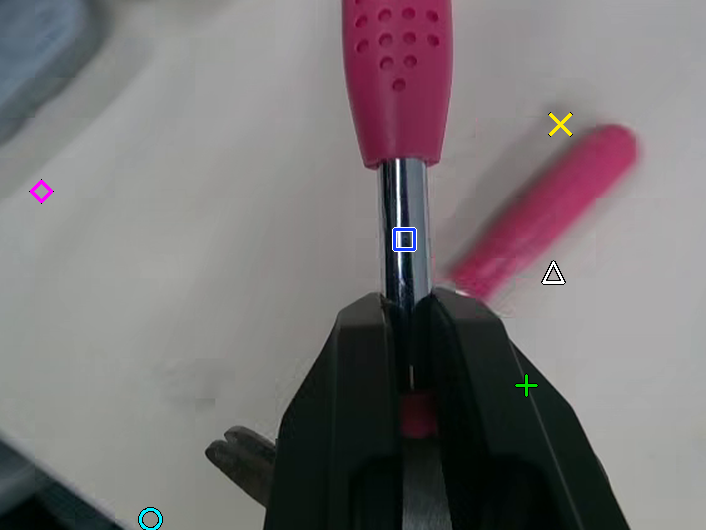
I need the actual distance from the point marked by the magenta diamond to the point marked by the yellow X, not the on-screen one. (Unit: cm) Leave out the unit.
20.1
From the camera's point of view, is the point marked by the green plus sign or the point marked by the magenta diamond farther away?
point marked by the magenta diamond
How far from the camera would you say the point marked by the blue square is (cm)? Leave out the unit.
9.5
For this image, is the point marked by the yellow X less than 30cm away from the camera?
Yes.
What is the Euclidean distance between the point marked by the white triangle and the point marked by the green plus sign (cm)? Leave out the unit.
14.0
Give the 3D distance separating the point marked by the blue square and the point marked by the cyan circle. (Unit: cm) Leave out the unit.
18.6
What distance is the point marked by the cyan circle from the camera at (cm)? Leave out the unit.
20.8
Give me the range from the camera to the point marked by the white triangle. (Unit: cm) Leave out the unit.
19.2
